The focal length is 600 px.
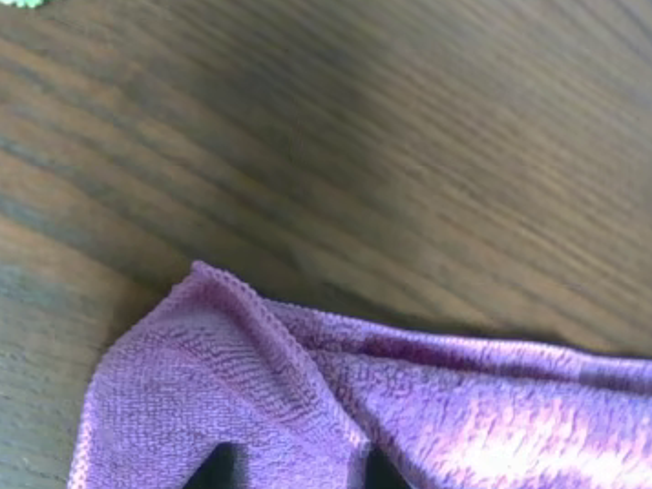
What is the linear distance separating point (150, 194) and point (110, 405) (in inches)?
2.56

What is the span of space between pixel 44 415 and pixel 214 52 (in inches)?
4.92

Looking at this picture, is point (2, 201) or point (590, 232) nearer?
point (2, 201)

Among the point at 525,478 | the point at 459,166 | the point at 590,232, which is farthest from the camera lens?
the point at 590,232

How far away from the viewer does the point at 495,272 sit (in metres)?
0.242

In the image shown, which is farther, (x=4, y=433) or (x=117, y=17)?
(x=117, y=17)

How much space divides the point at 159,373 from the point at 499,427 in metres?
0.120

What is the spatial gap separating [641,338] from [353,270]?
0.155 meters

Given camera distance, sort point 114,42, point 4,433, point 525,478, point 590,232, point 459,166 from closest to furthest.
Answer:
point 4,433
point 114,42
point 525,478
point 459,166
point 590,232

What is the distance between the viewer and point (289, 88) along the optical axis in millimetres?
208

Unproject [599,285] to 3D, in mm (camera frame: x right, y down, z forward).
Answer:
(121, 18, 270)

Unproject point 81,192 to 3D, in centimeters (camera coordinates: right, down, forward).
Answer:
(-7.3, -1.5, 17.3)

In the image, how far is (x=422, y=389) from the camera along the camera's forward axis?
0.196m

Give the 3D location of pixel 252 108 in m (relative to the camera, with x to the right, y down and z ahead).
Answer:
(-0.025, -0.046, 0.201)

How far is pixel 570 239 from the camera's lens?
10.39 inches

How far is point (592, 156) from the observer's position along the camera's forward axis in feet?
0.906

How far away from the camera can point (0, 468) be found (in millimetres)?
155

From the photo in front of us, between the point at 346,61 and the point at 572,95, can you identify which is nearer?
the point at 346,61

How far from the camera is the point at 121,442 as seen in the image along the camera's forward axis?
6.13 inches

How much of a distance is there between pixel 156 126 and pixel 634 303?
0.226 m

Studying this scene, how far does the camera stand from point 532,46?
0.870 ft

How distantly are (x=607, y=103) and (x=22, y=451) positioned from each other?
278 millimetres

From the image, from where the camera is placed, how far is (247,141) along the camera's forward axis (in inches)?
7.83
